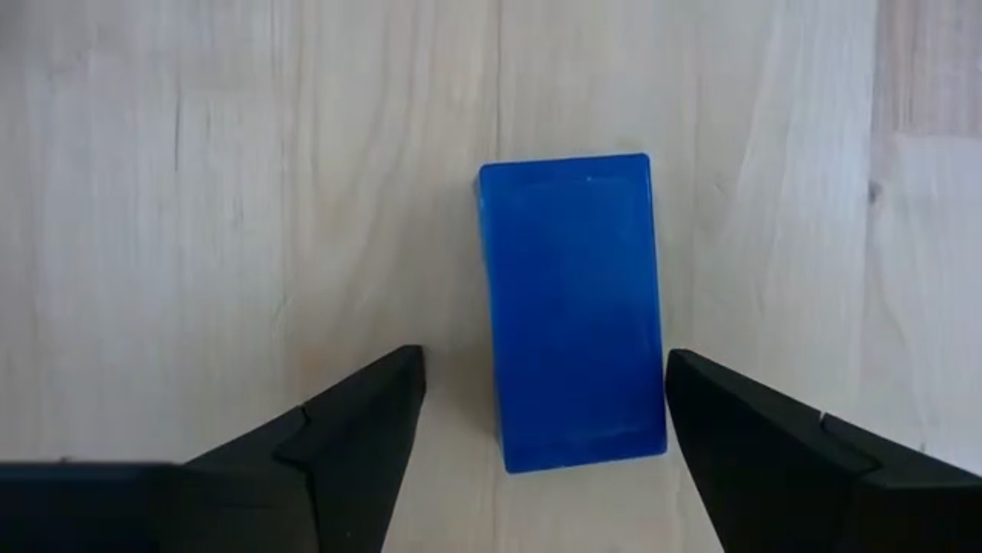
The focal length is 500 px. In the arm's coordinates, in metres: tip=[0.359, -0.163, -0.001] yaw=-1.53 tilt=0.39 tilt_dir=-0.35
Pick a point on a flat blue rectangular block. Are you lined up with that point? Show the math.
Flat blue rectangular block: at (573, 312)
Going straight down, the gripper lands at: (541, 368)
Offset right in the image ≈ 0.003 m
Offset up in the image ≈ 0.013 m
Image right, in the arm's axes = (cos(yaw), sin(yaw)) = (cos(-1.53), sin(-1.53)) = (0.041, -0.999)
Image up, in the arm's axes = (-sin(yaw), cos(yaw)) = (0.999, 0.041)
Move = offset right · image right + offset up · image up = 0.003 · (0.041, -0.999) + 0.013 · (0.999, 0.041) = (0.013, -0.002) m
Goal = tip + move = (0.359, -0.163) + (0.013, -0.002) = (0.372, -0.165) m
Length of the move = √(0.013² + (-0.002)²) = 0.013 m
Lined up (within 0.02 m)? 0.013 < 0.02, so yes
